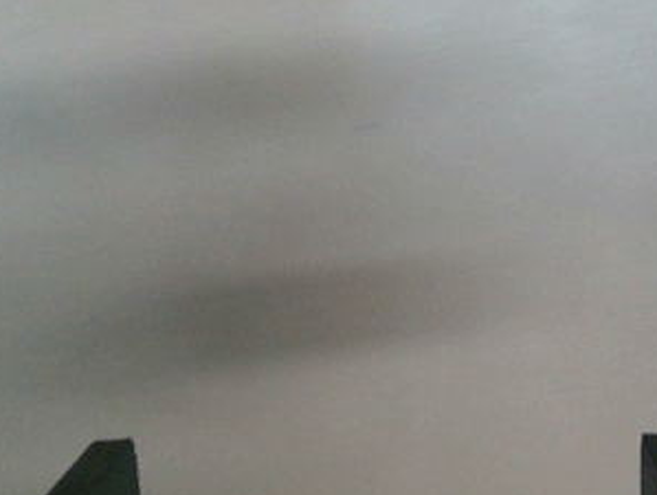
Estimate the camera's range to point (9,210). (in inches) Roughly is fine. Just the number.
14

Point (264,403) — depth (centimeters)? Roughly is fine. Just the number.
37

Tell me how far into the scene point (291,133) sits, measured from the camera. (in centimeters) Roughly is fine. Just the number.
34

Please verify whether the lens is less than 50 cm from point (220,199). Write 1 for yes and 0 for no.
1

